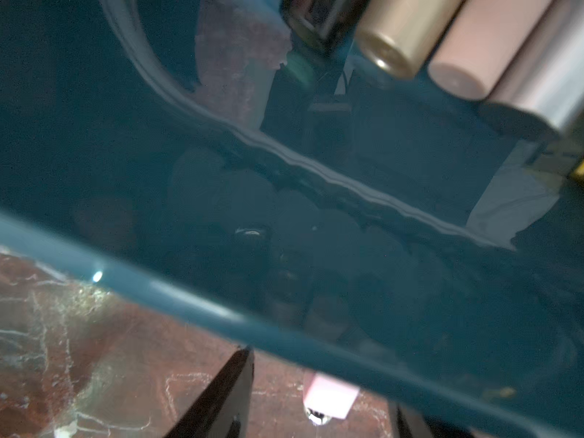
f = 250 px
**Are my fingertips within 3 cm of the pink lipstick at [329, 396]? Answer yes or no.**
yes

